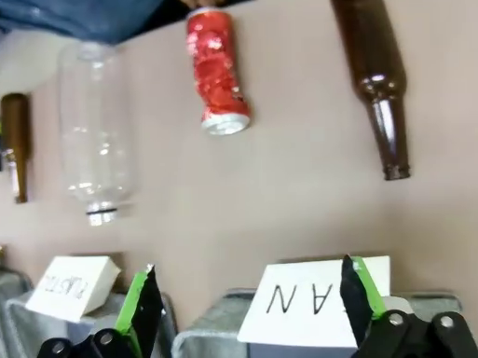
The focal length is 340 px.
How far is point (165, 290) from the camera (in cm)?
42.8
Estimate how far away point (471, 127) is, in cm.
27.6
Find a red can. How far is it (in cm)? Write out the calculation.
Pixel: (215, 73)
Edge pixels: (194, 75), (235, 67)
Size in the image = sqrt((235 - 194)**2 + (75 - 67)**2) = 42 px
Actual size ~ 4.3 cm
Distance from the camera = focal length * actual size / size in the image = 340 * 4.3 / 42 = 34.8 cm
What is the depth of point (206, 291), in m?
0.404
